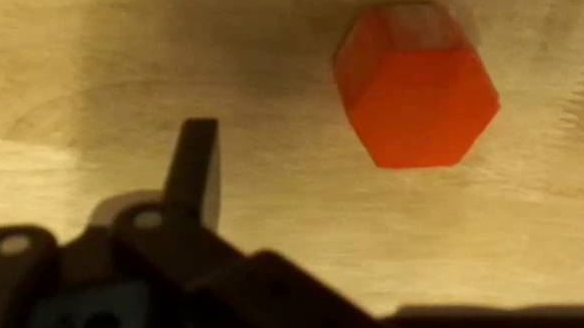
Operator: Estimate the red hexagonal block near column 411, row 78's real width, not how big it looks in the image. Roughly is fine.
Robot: 3 cm.
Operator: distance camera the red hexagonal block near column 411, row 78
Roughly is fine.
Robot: 17 cm.
